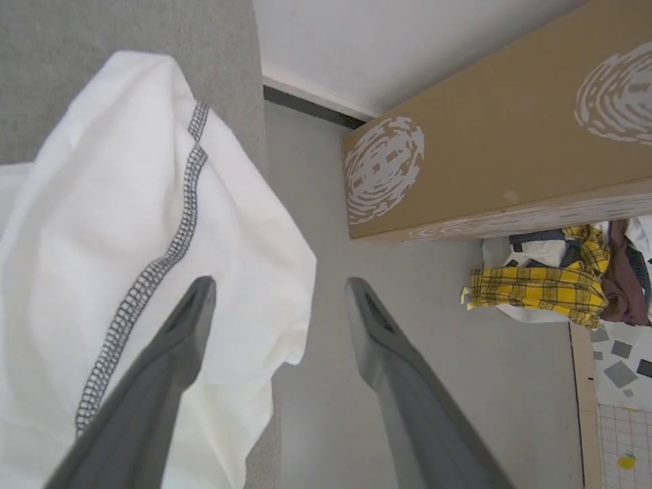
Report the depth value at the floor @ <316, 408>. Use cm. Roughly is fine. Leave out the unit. 64
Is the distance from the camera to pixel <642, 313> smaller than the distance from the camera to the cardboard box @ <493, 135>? nope
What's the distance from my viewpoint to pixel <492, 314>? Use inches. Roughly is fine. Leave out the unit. 47
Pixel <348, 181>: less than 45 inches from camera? yep
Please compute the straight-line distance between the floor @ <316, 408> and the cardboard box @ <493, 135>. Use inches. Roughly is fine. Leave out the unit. 22
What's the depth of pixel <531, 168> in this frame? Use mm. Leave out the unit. 496
